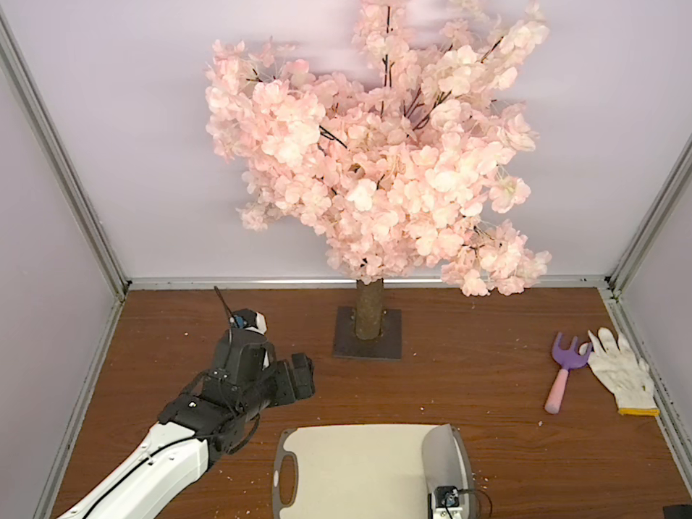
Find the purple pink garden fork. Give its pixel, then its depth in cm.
(571, 357), 107.5 cm
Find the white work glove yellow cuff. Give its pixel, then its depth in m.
(630, 380), 1.054 m
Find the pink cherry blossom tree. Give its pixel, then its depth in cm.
(404, 161), 65.9 cm
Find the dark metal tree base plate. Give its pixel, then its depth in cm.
(347, 342), 112.5 cm
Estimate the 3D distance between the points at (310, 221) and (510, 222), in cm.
29.9
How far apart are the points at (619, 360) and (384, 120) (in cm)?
71.7
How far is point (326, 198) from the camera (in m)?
0.755
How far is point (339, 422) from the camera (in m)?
1.006
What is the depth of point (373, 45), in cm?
71.2
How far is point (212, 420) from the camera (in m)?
0.591
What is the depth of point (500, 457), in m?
0.962
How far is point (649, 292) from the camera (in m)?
1.205
